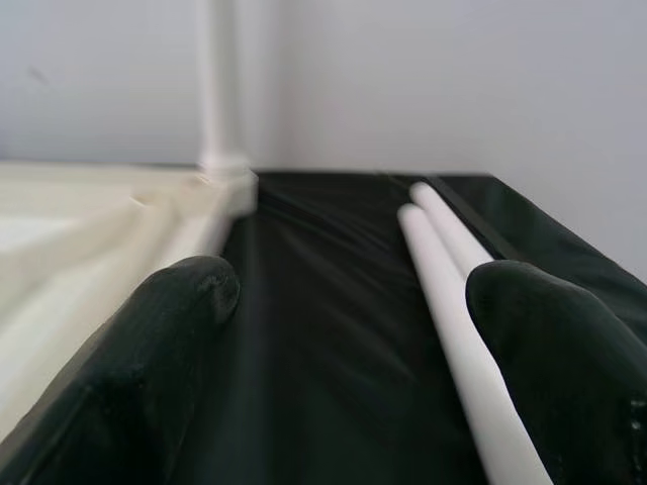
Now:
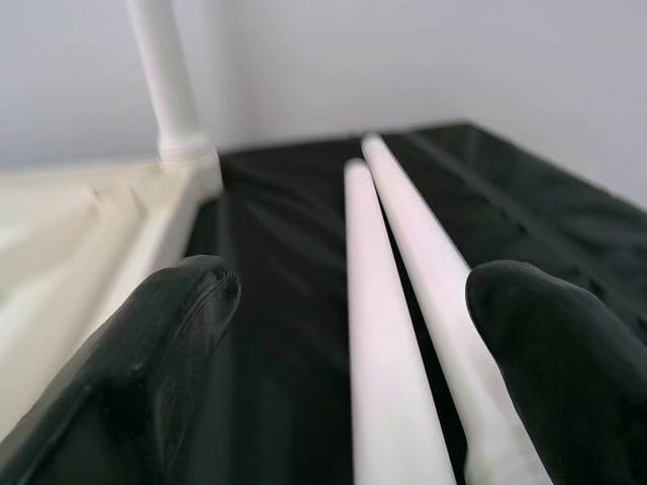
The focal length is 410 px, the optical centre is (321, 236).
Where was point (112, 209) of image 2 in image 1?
[154, 214]
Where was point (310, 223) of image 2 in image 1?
[334, 255]
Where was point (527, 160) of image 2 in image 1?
[543, 223]
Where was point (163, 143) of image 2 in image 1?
[206, 156]
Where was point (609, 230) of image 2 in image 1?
[613, 305]
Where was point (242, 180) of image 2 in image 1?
[273, 202]
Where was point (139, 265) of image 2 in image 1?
hidden
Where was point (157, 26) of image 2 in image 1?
[221, 55]
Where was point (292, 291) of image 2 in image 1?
[313, 318]
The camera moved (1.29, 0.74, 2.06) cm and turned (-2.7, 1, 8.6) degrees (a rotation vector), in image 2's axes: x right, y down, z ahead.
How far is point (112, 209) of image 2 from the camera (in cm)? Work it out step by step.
Same point in image 1: (154, 214)
Lens distortion: small
Corrected for the turn = (154, 214) rotated by (2.7, -1, -8.6) degrees = (142, 220)
Shift in x = 142 - 112 = 30 px
Pixels from centre = 142 - 321 = -179 px
Depth = (focal length × move right - pixels from centre × move ahead) / shift = (410 × 1.29 - (-179) × 2.06) / 30 = (528.9 - (-368.74)) / 30 = 897.64 / 30 = 29.9 cm
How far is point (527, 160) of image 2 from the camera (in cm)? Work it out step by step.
Same point in image 1: (543, 223)
Lens distortion: small
Corrected for the turn = (543, 223) rotated by (2.7, -1, -8.6) degrees = (529, 171)
Shift in y = 171 - 160 = 11 px
Pixels from centre = 171 - 236 = -65 px
Depth = (focal length × move down - pixels from centre × move ahead) / shift = (410 × 0.74 - (-65) × 2.06) / 11 = (303.4 - (-133.9)) / 11 = 437.3 / 11 = 39.8 cm
